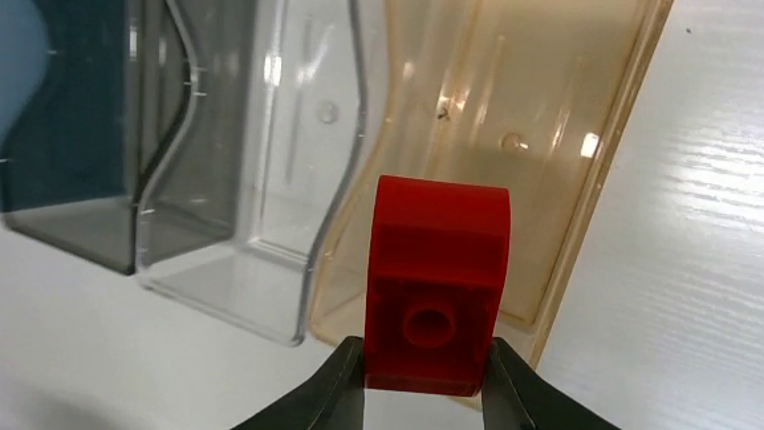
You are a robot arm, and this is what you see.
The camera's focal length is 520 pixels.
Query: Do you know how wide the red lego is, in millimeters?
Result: 32 millimetres.
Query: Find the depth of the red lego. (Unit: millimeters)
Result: 119 millimetres.
